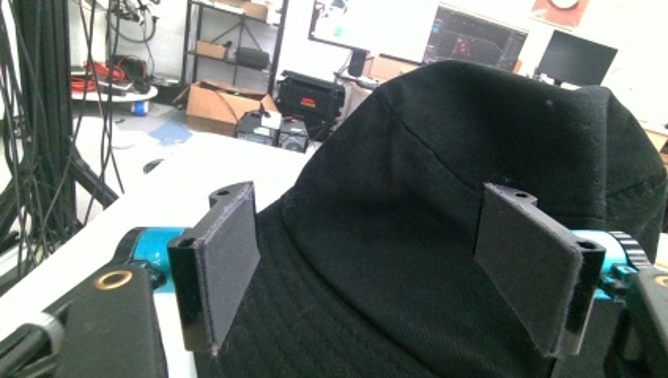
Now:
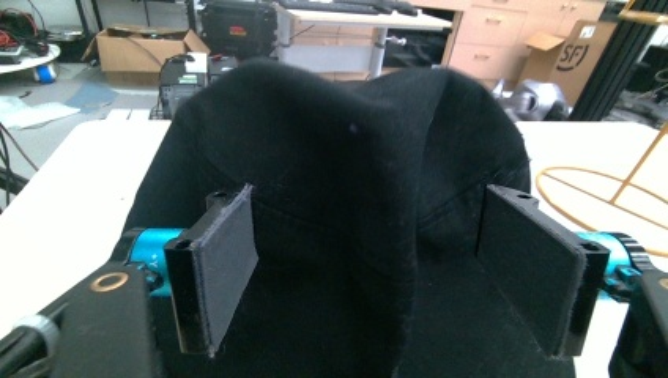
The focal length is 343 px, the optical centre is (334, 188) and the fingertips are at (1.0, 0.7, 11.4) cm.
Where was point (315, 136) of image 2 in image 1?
[504, 112]
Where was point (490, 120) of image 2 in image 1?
[634, 141]
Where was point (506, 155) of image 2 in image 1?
[649, 172]
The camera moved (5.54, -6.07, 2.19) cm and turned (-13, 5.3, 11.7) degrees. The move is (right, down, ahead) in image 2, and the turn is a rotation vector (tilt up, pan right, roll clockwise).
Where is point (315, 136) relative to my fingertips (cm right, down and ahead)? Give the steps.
In image 1: (504, 112)
Lens distortion: small
With the camera's turn undone = (504, 112) rotated by (13, -5.3, -11.7) degrees = (452, -3)
Disparity in y = -3 - 136 = -139 px
Pixels from centre = -3 - 188 = -191 px
Depth = (focal length * move down - pixels from centre * move ahead) / disparity = (343 * (-6.07) - (-191) * 2.19) / (-139) = (-2082.01 - (-418.29)) / (-139) = -1663.72 / (-139) = 12.0 cm
Right of the camera = (x - centre x) * depth / focal length = (315 - 334) * 12.0 / 343 = -0.7 cm
Down from the camera = (y - centre y) * depth / focal length = (136 - 188) * 12.0 / 343 = -1.8 cm
Offset = (right, down, depth) - fingertips = (-0.7, -1.8, 12.0) - (1.0, 0.7, 11.4) = (-1.7, -2.5, 0.6) cm
Between the fingers? no
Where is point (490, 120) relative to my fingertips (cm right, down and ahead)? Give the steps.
In image 1: (634, 141)
Lens distortion: small
With the camera's turn undone = (634, 141) rotated by (13, -5.3, -11.7) degrees = (579, 6)
Disparity in y = 6 - 120 = -114 px
Pixels from centre = 6 - 188 = -182 px
Depth = (focal length * move down - pixels from centre * move ahead) / disparity = (343 * (-6.07) - (-182) * 2.19) / (-114) = (-2082.01 - (-398.58)) / (-114) = -1683.43 / (-114) = 14.8 cm
Right of the camera = (x - centre x) * depth / focal length = (490 - 334) * 14.8 / 343 = 6.7 cm
Down from the camera = (y - centre y) * depth / focal length = (120 - 188) * 14.8 / 343 = -2.9 cm
Offset = (right, down, depth) - fingertips = (6.7, -2.9, 14.8) - (1.0, 0.7, 11.4) = (5.7, -3.6, 3.4) cm
Between the fingers? no
